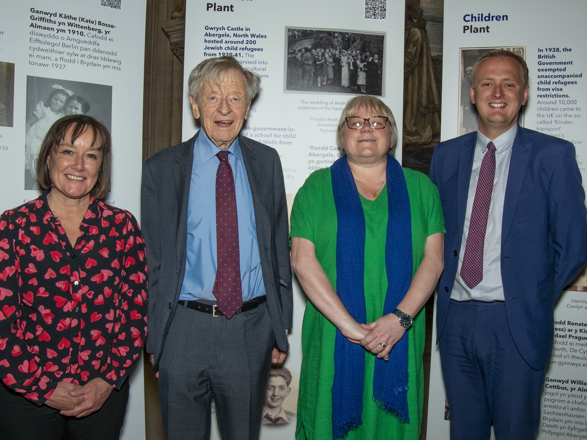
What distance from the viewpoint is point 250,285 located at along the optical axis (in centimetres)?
191

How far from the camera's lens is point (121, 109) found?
8.34 ft

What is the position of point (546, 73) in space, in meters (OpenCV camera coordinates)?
(1.57, -0.91, 2.77)

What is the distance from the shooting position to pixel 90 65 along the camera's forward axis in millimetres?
2469

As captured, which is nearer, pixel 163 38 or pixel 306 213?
pixel 306 213

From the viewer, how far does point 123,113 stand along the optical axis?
2547mm

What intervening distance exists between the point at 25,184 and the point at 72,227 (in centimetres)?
84

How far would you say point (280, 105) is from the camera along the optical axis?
110 inches

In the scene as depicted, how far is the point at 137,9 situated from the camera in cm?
261

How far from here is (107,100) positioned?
2.50 meters

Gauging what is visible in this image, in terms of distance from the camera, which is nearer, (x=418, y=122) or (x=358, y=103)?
(x=358, y=103)

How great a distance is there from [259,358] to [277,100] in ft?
5.32

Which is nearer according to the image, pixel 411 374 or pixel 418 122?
pixel 411 374

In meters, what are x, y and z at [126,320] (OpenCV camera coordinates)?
(-0.67, 0.41, 1.76)

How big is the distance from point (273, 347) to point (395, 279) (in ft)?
2.11

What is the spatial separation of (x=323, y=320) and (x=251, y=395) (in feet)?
1.48

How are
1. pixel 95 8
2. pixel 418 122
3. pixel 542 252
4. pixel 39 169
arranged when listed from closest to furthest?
pixel 39 169
pixel 542 252
pixel 95 8
pixel 418 122

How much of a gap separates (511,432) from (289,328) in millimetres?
1128

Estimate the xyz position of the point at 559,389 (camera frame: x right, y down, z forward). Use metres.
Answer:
(1.62, 1.04, 2.70)

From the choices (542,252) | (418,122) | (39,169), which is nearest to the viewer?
(39,169)

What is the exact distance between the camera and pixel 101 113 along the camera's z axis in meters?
2.50

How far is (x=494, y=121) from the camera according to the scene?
220cm

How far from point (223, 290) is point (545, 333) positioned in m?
1.50
